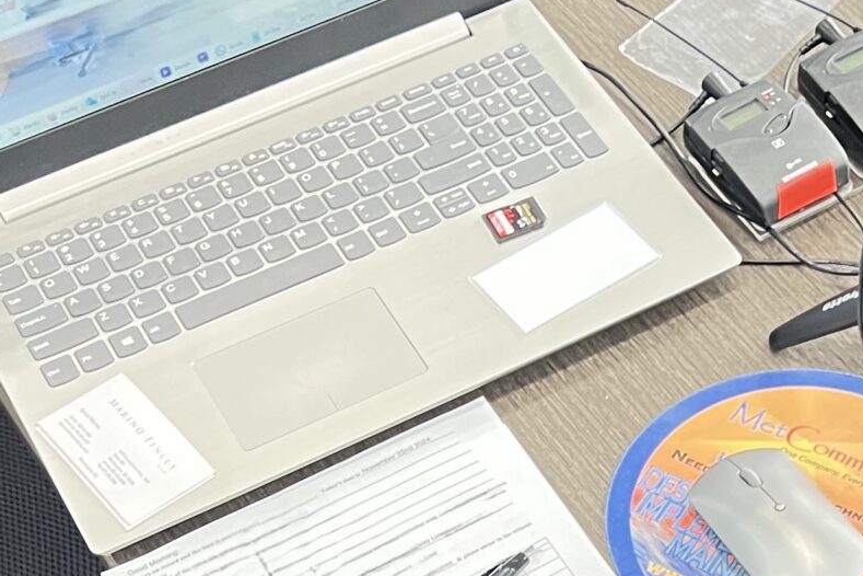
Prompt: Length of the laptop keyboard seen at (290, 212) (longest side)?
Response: 0.31 metres.

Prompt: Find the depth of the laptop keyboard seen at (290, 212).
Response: 1.38 metres.

